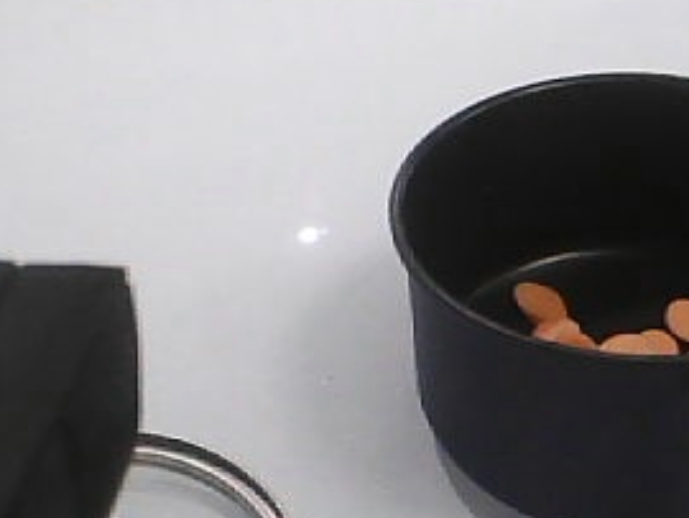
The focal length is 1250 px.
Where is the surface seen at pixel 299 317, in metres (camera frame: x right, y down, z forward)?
(-0.018, 0.023, 0.528)

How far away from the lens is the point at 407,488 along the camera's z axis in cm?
45.3

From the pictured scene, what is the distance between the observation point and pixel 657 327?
493 mm

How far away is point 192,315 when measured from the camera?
1.765ft

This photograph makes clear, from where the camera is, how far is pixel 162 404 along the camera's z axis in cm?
50.1

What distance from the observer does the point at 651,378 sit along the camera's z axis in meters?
0.365

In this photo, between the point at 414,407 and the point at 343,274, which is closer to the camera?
the point at 414,407

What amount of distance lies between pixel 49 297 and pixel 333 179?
1.644ft

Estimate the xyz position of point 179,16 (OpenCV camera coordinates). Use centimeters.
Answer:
(-10.0, -14.7, 76.6)

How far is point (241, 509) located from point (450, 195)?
0.134m

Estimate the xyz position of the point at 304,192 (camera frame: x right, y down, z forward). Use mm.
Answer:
(-19, -31, 601)

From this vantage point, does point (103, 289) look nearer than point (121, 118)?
Yes

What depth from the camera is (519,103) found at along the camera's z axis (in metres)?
0.483

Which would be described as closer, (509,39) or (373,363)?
(373,363)

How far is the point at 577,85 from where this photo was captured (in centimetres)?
48.5

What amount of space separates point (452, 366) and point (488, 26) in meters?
0.356

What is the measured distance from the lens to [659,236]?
51.6cm

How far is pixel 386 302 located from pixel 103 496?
421mm

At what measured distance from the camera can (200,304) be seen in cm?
54.3

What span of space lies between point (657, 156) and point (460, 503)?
0.513ft

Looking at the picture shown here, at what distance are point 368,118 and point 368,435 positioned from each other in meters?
0.223

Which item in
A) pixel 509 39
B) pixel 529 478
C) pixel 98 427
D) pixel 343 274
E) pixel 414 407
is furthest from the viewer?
pixel 509 39

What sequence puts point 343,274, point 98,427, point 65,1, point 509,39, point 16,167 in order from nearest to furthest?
point 98,427 < point 343,274 < point 16,167 < point 509,39 < point 65,1
